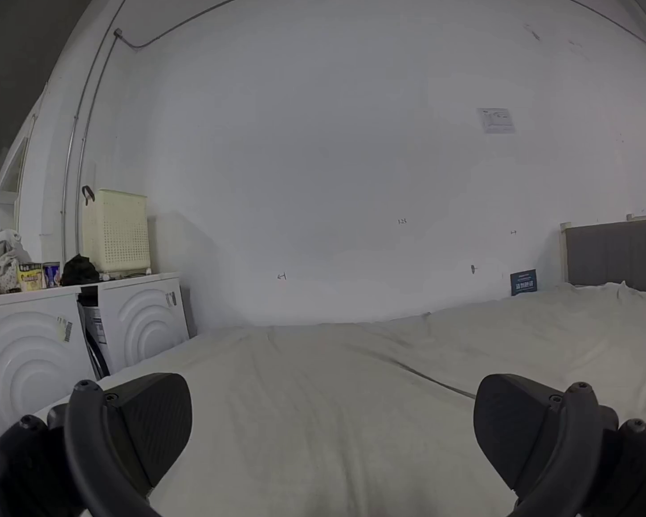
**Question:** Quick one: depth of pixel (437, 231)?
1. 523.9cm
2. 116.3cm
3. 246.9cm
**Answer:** 2.

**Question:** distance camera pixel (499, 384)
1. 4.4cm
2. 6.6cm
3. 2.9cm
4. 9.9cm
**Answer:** 2.

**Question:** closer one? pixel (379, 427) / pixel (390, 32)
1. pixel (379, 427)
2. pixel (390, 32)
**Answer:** 1.

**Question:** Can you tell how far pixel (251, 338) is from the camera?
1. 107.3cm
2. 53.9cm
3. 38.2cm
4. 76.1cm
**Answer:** 1.

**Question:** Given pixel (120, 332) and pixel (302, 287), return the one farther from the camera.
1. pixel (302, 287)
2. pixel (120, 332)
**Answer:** 1.

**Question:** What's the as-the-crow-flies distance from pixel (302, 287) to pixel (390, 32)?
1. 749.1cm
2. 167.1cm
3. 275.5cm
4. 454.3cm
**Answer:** 2.

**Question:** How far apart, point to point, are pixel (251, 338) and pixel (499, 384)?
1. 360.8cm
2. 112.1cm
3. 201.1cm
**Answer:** 2.

